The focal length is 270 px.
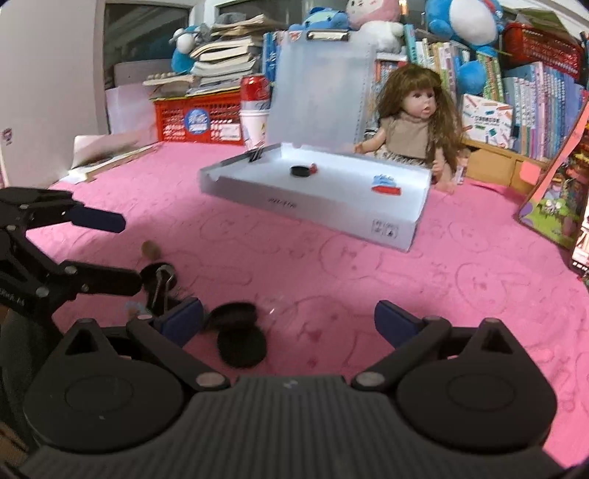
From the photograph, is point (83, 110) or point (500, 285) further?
point (83, 110)

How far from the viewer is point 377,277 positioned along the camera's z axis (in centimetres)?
23.3

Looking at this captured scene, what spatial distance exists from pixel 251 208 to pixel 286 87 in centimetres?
37.5

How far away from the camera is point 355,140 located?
0.516 meters

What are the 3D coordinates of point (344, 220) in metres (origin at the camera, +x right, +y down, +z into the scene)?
(0.055, -0.015, 0.286)

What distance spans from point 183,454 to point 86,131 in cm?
82.1

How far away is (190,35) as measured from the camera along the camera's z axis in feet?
2.004

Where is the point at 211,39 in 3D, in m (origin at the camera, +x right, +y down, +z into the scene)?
(-0.239, -0.588, 0.645)

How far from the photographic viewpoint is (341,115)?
523 mm

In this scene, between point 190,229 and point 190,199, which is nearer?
point 190,229

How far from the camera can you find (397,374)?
0.189 feet

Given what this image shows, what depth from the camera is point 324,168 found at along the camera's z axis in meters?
0.479

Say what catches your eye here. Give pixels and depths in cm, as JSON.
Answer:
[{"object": "binder clip", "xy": [162, 287], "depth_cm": 19.1}]

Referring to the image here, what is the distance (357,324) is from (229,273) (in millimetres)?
116

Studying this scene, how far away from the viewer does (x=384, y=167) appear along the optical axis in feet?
1.476

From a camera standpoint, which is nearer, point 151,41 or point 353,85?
point 353,85

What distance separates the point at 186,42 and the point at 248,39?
0.233 metres

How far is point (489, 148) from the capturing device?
1.455 ft
